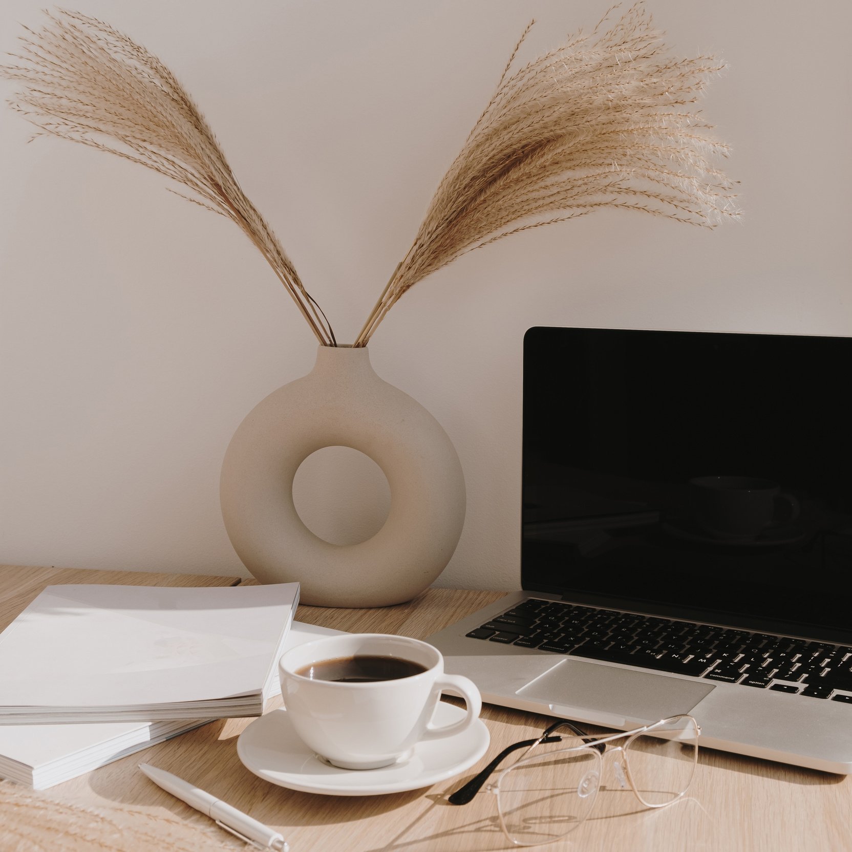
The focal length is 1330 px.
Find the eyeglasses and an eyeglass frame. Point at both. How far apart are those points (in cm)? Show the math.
Eyeglasses: at (577, 776), depth ≈ 73.9 cm
Eyeglass frame: at (551, 737), depth ≈ 78.0 cm
Offset across the image ≈ 1.6 cm
Depth offset = 78.0 − 73.9 = 4.1 cm
Total distance = √(offset across the image² + depth offset²) = √(1.6² + 4.1²) = 4.4 cm
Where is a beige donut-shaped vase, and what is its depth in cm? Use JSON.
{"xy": [370, 433], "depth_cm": 106.0}
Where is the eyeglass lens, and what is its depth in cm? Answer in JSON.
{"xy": [548, 795], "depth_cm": 72.6}
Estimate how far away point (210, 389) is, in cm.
123.6
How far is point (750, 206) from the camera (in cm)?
106.6
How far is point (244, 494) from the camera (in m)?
1.078
